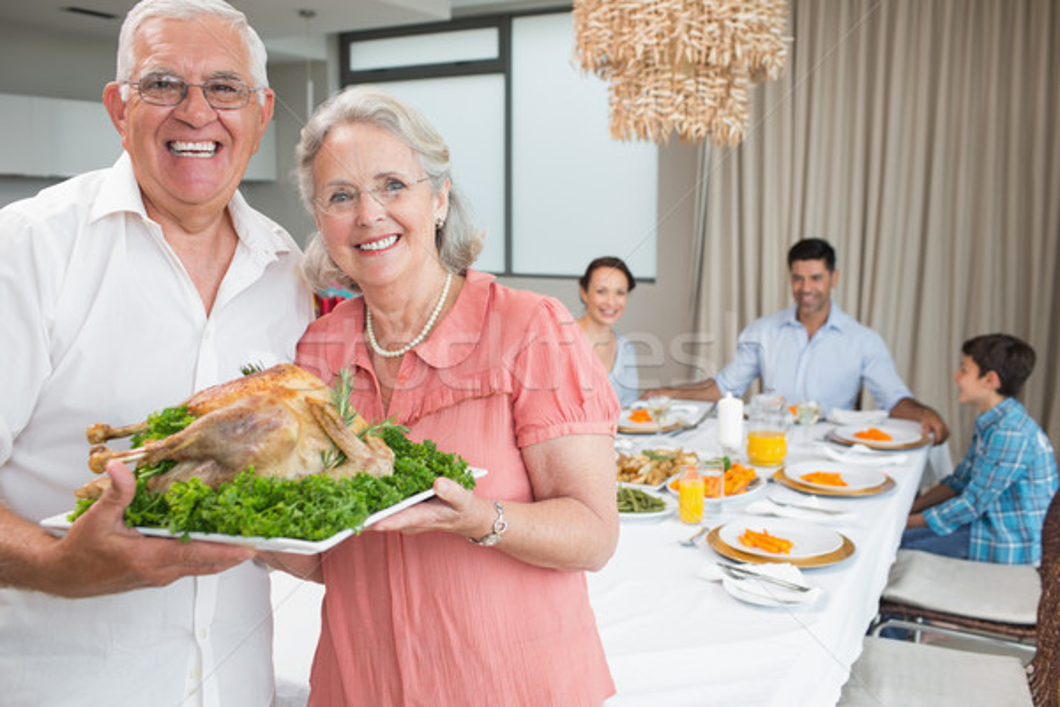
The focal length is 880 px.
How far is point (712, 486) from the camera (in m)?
2.750
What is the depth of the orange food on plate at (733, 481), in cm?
294.7
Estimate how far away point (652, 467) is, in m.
3.592
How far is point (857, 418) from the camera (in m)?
4.160
